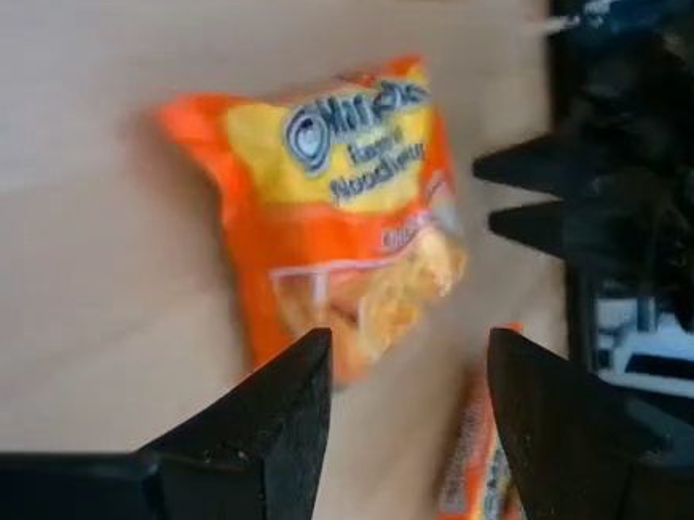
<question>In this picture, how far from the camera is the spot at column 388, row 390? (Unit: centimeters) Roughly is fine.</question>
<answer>28</answer>
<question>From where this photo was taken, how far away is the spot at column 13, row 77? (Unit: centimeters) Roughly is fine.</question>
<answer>13</answer>
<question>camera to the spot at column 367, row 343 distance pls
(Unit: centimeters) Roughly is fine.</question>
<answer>20</answer>
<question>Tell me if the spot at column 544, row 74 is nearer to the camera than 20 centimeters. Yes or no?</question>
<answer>No</answer>
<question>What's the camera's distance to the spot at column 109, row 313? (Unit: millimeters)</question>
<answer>148</answer>
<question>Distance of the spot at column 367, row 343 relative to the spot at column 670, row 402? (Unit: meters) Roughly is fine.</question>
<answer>0.52</answer>
